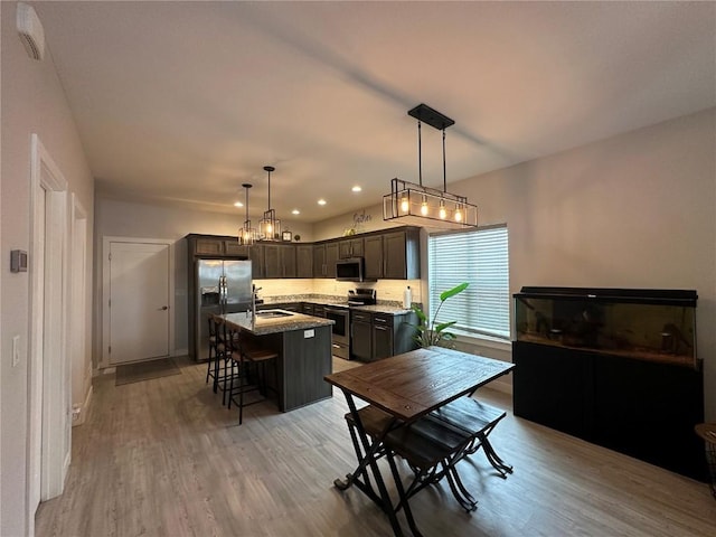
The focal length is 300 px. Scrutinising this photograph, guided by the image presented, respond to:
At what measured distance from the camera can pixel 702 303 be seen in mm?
2533

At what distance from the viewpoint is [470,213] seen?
13.1 feet

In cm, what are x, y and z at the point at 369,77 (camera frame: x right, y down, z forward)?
(8, -129, 205)

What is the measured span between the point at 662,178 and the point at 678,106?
0.58 metres

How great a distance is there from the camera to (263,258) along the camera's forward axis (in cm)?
654

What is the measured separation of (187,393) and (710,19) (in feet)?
18.3

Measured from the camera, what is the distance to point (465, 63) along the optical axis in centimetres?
192

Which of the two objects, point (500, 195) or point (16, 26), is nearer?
point (16, 26)

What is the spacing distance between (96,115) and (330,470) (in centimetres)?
350

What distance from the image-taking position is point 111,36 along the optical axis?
5.59ft

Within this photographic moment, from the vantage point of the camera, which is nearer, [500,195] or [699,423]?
[699,423]

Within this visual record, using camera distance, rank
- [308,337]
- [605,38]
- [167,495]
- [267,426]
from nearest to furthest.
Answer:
[605,38], [167,495], [267,426], [308,337]

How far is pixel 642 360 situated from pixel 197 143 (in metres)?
4.48

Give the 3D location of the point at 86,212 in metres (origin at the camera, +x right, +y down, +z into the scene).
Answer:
(-3.24, -0.67, 3.63)

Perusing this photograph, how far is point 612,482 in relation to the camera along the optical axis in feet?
7.38

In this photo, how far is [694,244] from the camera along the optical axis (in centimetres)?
257

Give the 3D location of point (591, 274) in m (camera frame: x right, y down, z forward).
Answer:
(2.42, 0.06, 3.16)

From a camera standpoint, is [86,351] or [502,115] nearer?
[502,115]

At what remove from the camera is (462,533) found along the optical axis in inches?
71.9

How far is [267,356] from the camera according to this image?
3.46m

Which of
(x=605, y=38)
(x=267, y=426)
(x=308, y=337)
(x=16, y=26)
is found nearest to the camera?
(x=16, y=26)

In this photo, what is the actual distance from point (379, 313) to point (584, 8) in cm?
399

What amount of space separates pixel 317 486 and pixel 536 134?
3602 mm
